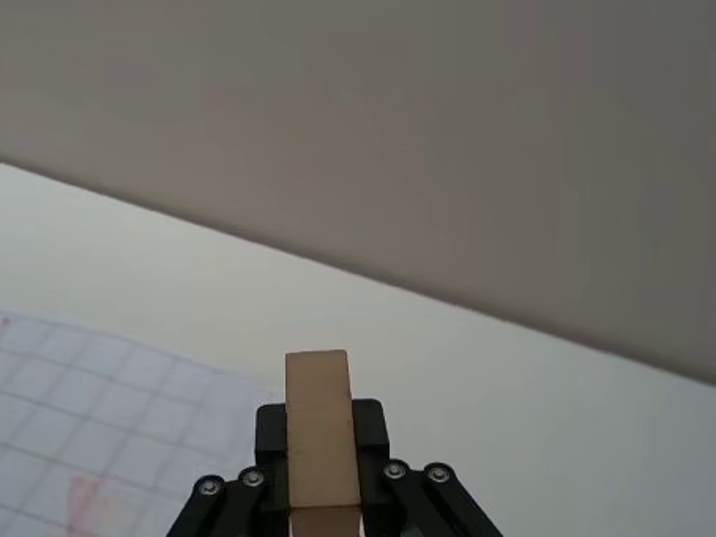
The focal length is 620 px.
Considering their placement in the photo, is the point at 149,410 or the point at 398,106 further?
the point at 398,106

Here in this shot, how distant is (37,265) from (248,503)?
1.107 ft

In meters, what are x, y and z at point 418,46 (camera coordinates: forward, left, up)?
(0.361, -0.035, 0.129)

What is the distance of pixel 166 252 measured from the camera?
0.44 meters

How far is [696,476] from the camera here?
358 millimetres

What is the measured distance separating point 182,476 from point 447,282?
0.751 feet

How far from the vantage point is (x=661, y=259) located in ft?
1.28

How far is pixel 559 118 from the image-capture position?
1.186ft

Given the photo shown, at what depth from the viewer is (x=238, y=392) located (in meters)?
0.35

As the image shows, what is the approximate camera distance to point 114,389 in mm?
338

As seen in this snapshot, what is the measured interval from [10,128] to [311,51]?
28.4 cm

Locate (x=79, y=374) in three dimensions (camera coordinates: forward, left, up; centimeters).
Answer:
(34.3, 15.9, -6.1)

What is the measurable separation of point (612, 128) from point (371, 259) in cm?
18.0

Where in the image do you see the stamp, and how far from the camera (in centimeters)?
(320, 410), 16.2 centimeters

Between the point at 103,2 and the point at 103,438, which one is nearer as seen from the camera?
the point at 103,438

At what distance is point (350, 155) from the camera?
1.362 feet

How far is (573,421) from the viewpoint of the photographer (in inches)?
14.77

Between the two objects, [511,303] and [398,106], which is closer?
[398,106]
